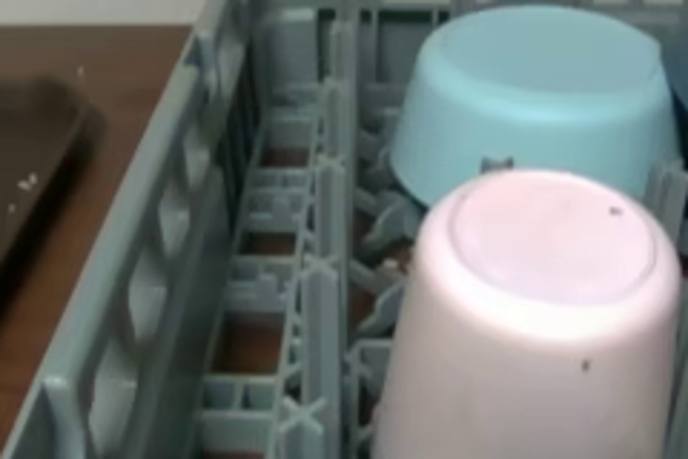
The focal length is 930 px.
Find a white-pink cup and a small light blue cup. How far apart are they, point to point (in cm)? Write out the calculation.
White-pink cup: at (528, 377), depth ≈ 18.6 cm
Small light blue cup: at (534, 93), depth ≈ 32.3 cm
Gap in the image plane ≈ 7.3 cm
Depth gap = 32.3 - 18.6 = 13.7 cm
Straight-line distance = √(gap in the image plane² + depth gap²) = √(7.3² + 13.7²) = 15.5 cm
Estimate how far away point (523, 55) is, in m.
0.349
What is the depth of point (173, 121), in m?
0.302
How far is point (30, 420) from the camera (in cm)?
19.2
